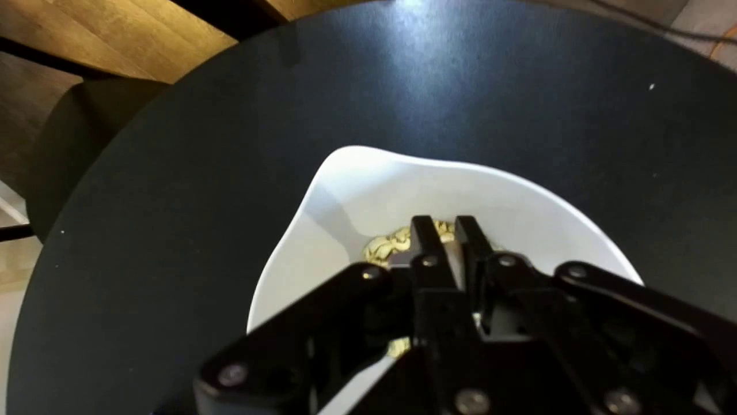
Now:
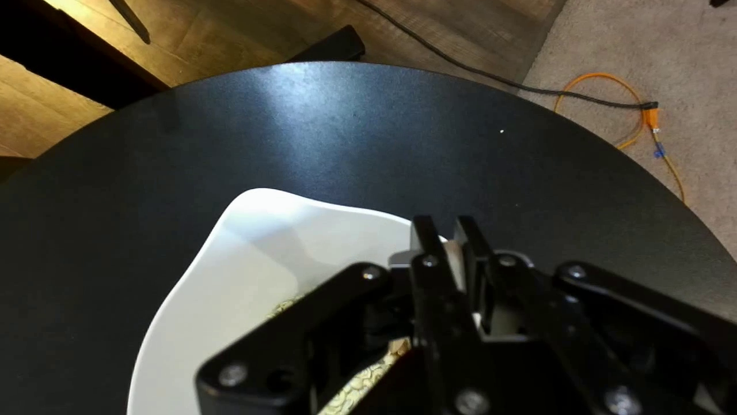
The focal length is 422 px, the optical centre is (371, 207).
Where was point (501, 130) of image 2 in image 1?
[650, 85]
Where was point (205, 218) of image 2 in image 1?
[317, 155]
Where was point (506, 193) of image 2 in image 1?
[644, 159]
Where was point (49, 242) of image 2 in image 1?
[182, 164]
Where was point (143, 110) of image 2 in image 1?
[266, 43]
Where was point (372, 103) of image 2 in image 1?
[499, 45]
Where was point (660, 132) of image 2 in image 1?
out of view
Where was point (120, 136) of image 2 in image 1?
[244, 68]
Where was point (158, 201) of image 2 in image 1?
[275, 134]
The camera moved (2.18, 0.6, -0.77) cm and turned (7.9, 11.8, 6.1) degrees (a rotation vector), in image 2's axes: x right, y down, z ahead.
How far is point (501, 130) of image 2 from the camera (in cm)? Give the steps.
Match in image 1: (650, 85)
Lens distortion: small
Corrected for the turn = (650, 85) rotated by (-7.9, -11.8, -6.1) degrees = (523, 134)
Parallax in x = 523 − 501 = 22 px
Pixels from centre = 523 − 371 = 152 px
Depth = (focal length × move right − pixels from centre × move ahead) ÷ parallax = (422 × 2.18 − 152 × (-0.77)) ÷ 22 = (919.96 − (-117.04)) ÷ 22 = 1037 ÷ 22 = 47.1 cm
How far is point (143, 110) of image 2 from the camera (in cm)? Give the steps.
Match in image 1: (266, 43)
Lens distortion: small
Corrected for the turn = (266, 43) rotated by (-7.9, -11.8, -6.1) degrees = (159, 114)
Parallax in x = 159 − 143 = 16 px
Pixels from centre = 159 − 371 = -212 px
Depth = (focal length × move right − pixels from centre × move ahead) ÷ parallax = (422 × 2.18 − (-212) × (-0.77)) ÷ 16 = (919.96 − 163.24) ÷ 16 = 756.72 ÷ 16 = 47.3 cm
